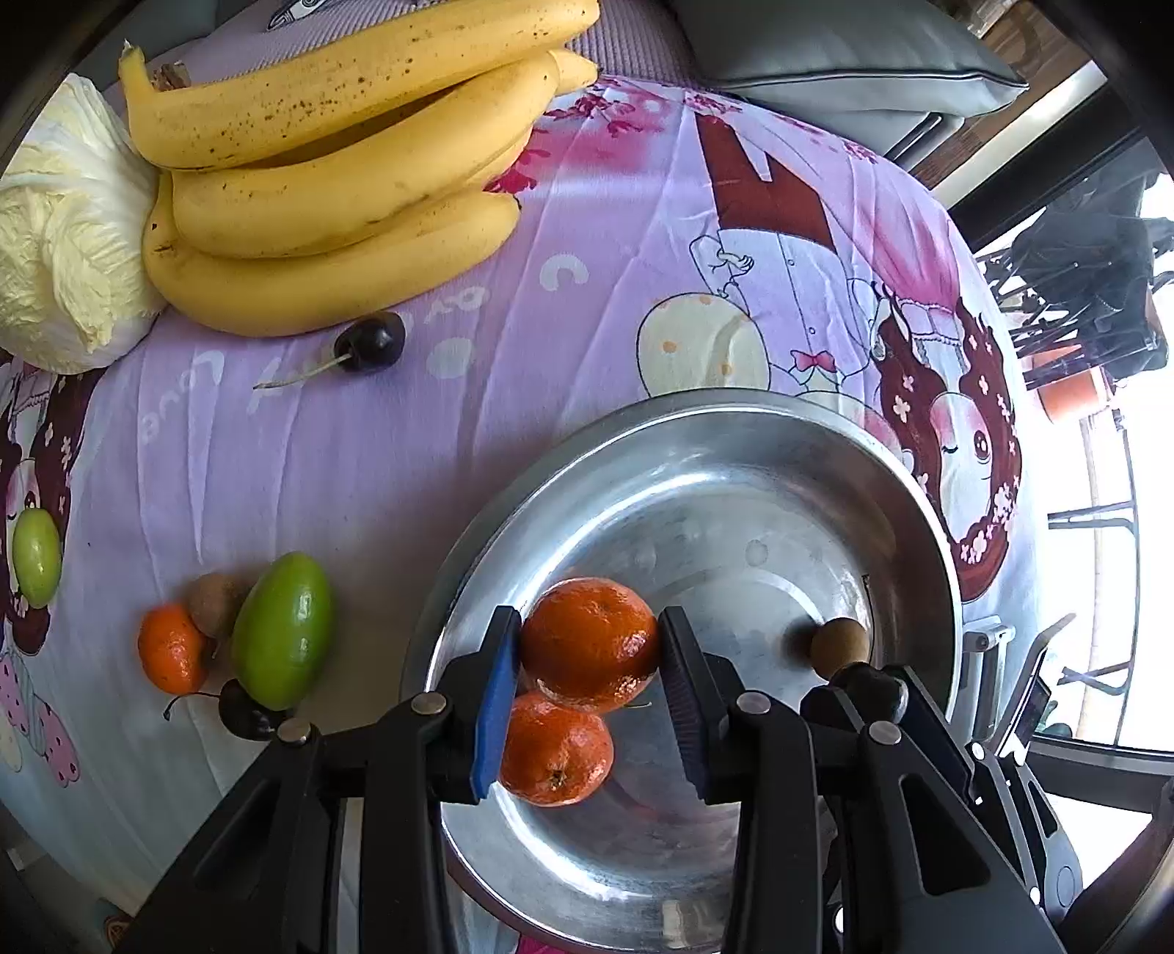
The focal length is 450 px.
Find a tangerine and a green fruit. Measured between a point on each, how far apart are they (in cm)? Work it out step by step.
Tangerine: at (588, 643), depth ≈ 10.4 cm
Green fruit: at (283, 627), depth ≈ 11.4 cm
Offset in the image plane ≈ 9.5 cm
Depth offset = 11.4 - 10.4 = 1.0 cm
Distance = sqrt(offset in the image plane^2 + depth offset^2) = sqrt(9.5^2 + 1.0^2) = 9.6 cm
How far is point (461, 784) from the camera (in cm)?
6.5
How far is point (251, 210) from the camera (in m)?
0.094
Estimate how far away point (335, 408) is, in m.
0.147
